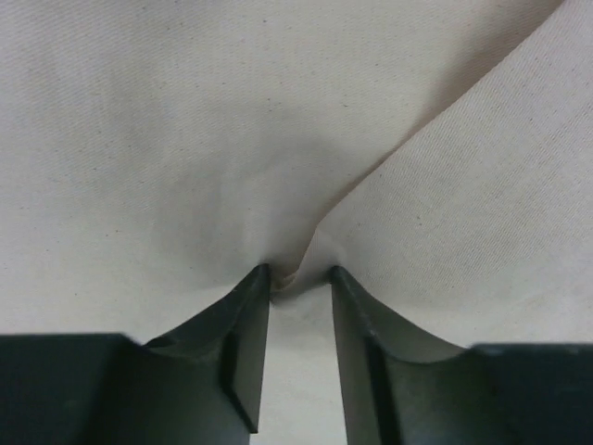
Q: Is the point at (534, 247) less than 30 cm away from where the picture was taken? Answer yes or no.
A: yes
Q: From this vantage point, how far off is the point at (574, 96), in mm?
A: 111 mm
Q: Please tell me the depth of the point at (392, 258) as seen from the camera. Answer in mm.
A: 140 mm
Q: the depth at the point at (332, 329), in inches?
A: 6.5 in
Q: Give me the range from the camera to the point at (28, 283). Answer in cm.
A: 14.8 cm
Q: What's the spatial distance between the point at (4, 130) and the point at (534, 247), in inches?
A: 7.6 in
